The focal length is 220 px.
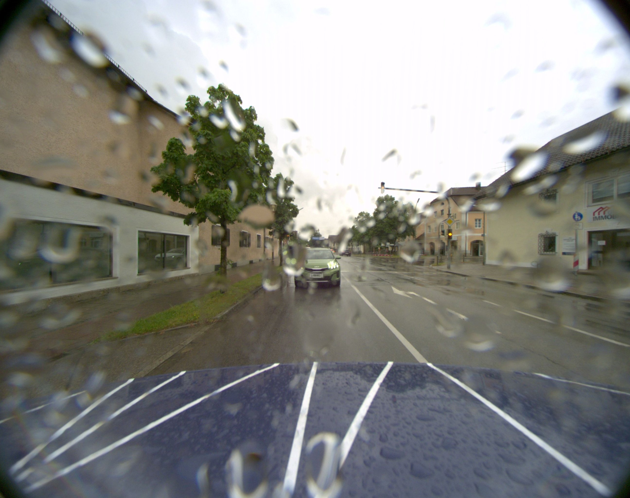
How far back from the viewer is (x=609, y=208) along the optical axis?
11289mm

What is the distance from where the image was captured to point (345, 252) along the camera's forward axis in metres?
42.3

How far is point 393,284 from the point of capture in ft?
32.6

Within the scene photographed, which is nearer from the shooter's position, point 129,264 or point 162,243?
point 129,264

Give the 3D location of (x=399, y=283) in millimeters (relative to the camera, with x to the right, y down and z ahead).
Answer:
(3812, 1478, 10079)

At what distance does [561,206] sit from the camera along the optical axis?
13.6m

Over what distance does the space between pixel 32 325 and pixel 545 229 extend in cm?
2345

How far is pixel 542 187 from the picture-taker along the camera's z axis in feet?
48.5

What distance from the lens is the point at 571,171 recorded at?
1210 centimetres

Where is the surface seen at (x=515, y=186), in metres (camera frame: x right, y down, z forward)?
(14.30, -4.68, 15.84)

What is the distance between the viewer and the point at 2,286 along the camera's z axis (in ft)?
21.5

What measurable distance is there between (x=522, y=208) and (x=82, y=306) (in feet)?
79.5

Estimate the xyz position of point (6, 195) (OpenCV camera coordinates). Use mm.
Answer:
(-6388, -1159, 4564)

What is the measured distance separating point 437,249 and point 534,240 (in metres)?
32.3

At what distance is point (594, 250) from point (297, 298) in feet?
55.3

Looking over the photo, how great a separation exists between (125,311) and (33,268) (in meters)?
4.74

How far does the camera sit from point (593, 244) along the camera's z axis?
12.3 metres

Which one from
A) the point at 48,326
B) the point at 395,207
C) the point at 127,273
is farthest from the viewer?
the point at 395,207

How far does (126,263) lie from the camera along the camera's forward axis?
7.36 meters

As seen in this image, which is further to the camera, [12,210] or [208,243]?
[208,243]

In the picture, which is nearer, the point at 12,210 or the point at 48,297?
the point at 12,210

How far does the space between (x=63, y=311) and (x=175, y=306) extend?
2.43m

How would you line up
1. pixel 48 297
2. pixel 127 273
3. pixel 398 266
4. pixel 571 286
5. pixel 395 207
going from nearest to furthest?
pixel 48 297
pixel 127 273
pixel 571 286
pixel 398 266
pixel 395 207
